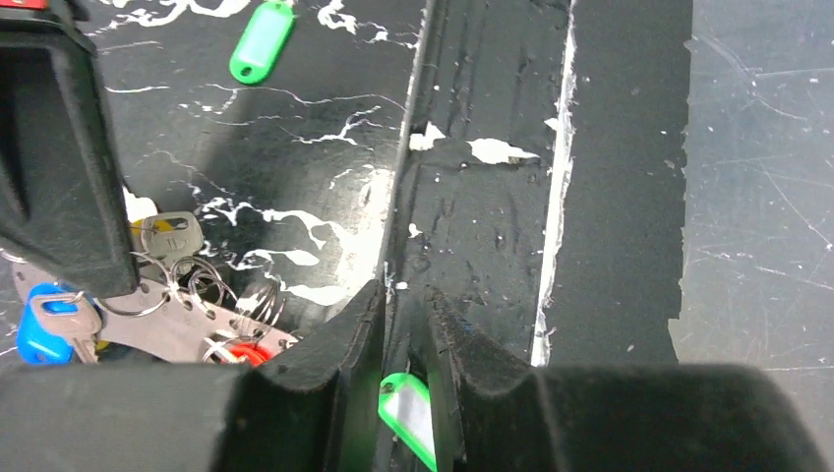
### In this picture, how far from the camera is the green-tagged key near (268, 29)?
A: 0.13 m
B: 0.22 m
B

### From where this photo was taken, how far away is the blue tag near (44, 349)?
A: 0.17 m
B: 0.10 m
C: 0.06 m
A

### Looking at the image, how far left or right of the fingertips is the blue tag near (44, 349)?
A: 0.15 m left
B: 0.15 m right
A

### Left/right offset of the silver key near (77, 324) with respect to the end effector?
A: 0.13 m right
B: 0.13 m left
B

### What's the sideways correction so the jaws line up with the green-tagged key near (268, 29)?
A: 0.07 m right
B: 0.07 m left
B

